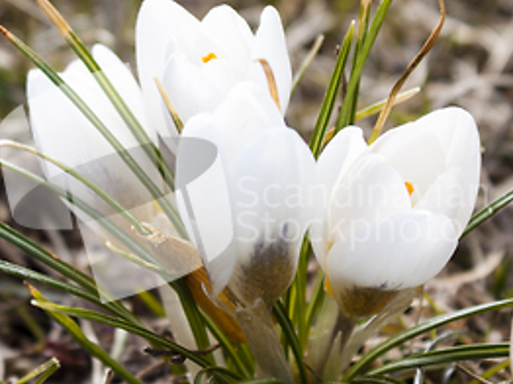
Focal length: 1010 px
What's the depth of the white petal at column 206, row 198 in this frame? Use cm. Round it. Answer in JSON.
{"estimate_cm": 18}
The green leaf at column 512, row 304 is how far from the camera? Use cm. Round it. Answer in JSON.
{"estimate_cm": 20}
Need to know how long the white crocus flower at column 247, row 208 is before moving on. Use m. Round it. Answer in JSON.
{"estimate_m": 0.05}
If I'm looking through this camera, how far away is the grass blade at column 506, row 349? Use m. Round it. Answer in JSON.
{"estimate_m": 0.19}
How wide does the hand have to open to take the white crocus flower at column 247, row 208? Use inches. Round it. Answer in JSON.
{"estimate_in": 1}
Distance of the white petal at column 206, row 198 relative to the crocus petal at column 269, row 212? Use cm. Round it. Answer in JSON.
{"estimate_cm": 1}
